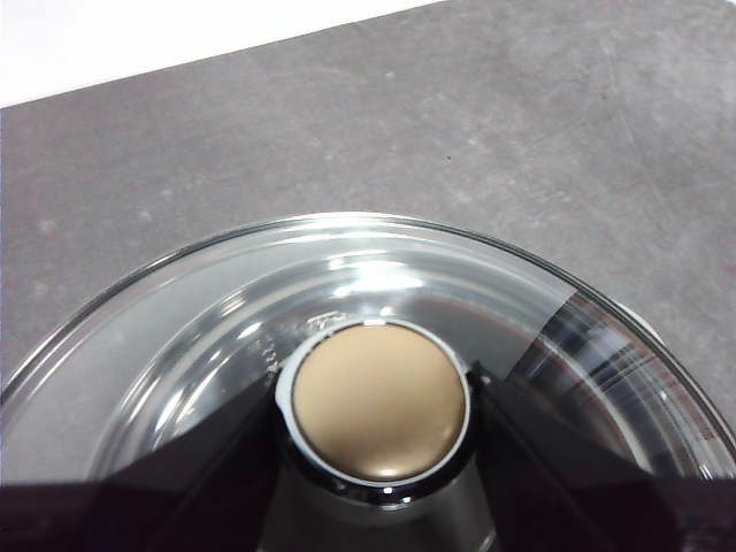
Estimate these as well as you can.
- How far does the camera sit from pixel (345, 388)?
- 10.5 centimetres
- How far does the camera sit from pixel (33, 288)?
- 42.1 centimetres
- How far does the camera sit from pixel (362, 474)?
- 9.4 centimetres
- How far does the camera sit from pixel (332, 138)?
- 54.7 centimetres
